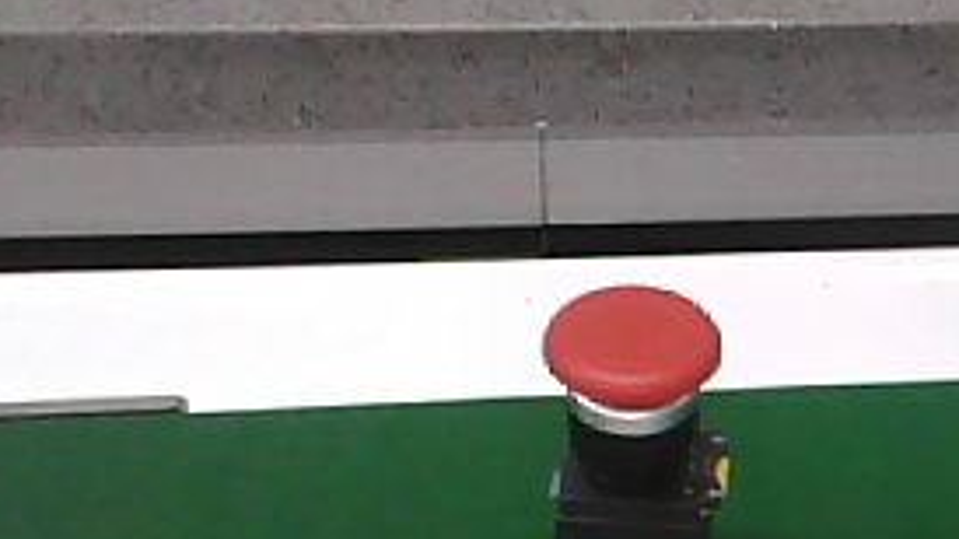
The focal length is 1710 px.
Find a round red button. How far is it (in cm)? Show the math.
Position in the image: (628, 348)
Edge pixels: (544, 350), (719, 350)
Size in the image = 719 - 544 = 175 px
Real size ≈ 3.7 cm
Depth = focal length × real size / size in the image = 1710 × 3.7 / 175 = 36.2 cm
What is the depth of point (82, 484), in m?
0.428
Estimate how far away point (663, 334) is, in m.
0.364
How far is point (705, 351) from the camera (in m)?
0.363
